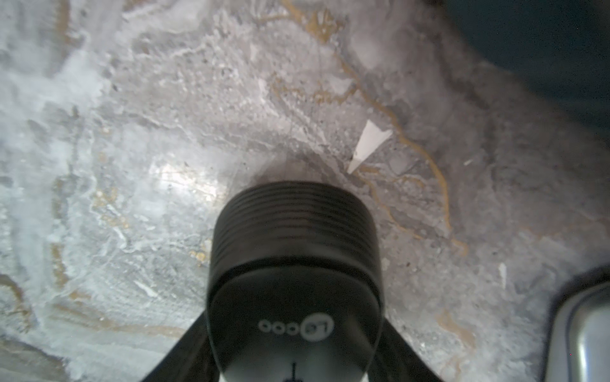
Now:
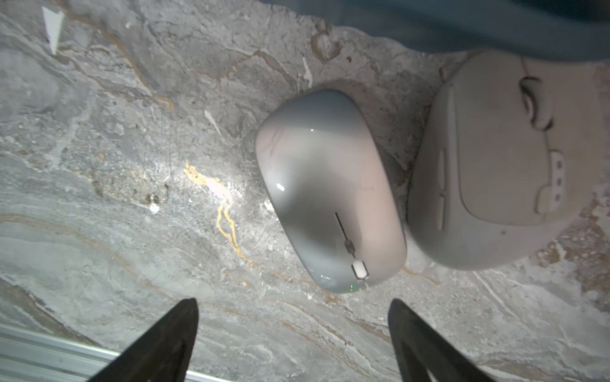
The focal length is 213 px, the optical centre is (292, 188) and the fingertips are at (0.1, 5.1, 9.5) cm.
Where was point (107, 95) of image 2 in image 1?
[391, 228]
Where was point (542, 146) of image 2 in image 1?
out of view
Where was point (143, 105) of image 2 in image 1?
[430, 245]
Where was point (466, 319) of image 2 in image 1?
out of view
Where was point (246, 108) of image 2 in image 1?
[552, 268]
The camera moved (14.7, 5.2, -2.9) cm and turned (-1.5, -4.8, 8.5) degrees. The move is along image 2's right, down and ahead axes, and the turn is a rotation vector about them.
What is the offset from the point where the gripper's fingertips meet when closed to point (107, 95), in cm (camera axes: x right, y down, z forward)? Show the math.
Same point in image 1: (391, 228)
Lens distortion: small
With the camera's turn undone = (391, 228) rotated by (1.5, 4.8, -8.5) degrees = (418, 207)
Parallax in x = 418 - 107 = 311 px
Pixels from centre = 418 - 292 = 126 px
Depth = (focal length · move right - pixels from centre · move ahead) / parallax = (213 · 14.7 - 126 · (-2.9)) / 311 = (3131.1 - (-365.4)) / 311 = 3496.5 / 311 = 11.2 cm
Right of the camera ≈ -9.7 cm
Down from the camera ≈ -4.6 cm
From the fingertips = (right, down, depth) - fingertips = (-9.7, -4.6, 11.2) - (0.1, 5.1, 9.5) = (-9.8, -9.7, 1.7) cm
Between the fingers? no
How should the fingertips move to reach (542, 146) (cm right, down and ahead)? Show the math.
Same point in image 1: out of view, so can't triangulate
Estimated depth ≈ 8.2 cm
Right of the camera = (x - centre x) · depth / focal length = (542 - 292) · 8.2 / 213 = 9.6 cm
Down from the camera = (y - centre y) · depth / focal length = (146 - 188) · 8.2 / 213 = -1.6 cm
From the fingertips = (right, down, depth) - fingertips = (9.6, -1.6, 8.2) - (0.1, 5.1, 9.5) = (9.5, -6.7, -1.3) cm
Between the fingers? no
